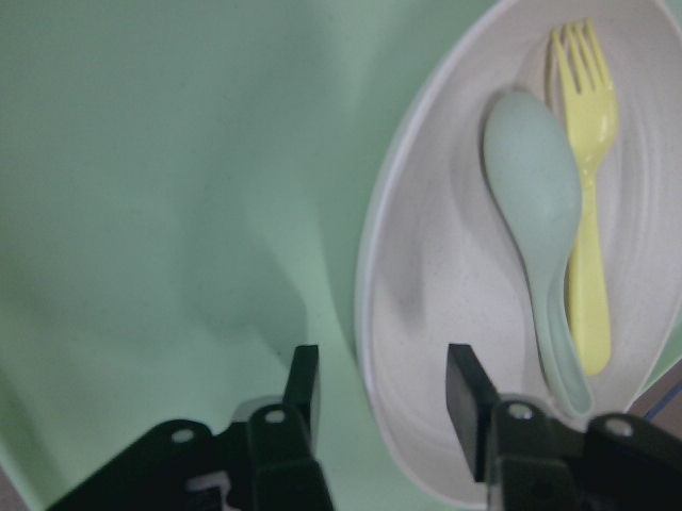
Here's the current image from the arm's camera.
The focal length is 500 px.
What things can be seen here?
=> A white dish, a yellow fork, a pale green spoon, a light green surface and black gripper fingers.
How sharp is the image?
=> Slightly blurry and soft.
The plate seen at (426, 278) or the point at (368, 34), which one's closer?
=> The point at (368, 34)
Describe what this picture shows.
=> A black gripper is reaching over the rim of a white dish that holds a pale green spoon and a yellow fork, on a light green surface.
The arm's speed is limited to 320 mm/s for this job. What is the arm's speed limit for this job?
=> The arm's speed limit is 320 mm/s.
